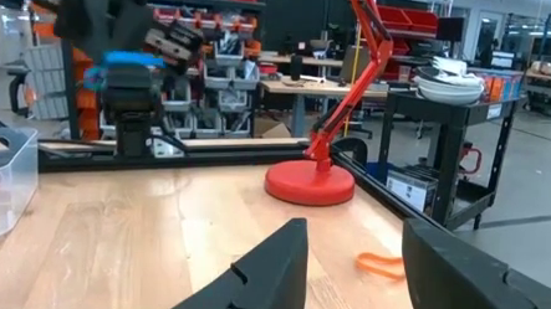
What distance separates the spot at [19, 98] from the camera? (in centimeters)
405.9 cm
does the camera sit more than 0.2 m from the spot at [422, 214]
Yes
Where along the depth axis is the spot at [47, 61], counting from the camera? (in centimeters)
249.1 cm
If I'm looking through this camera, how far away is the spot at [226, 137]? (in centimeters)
230.7 cm
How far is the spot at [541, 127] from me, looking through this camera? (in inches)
206.9 in
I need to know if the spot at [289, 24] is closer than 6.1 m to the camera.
Yes
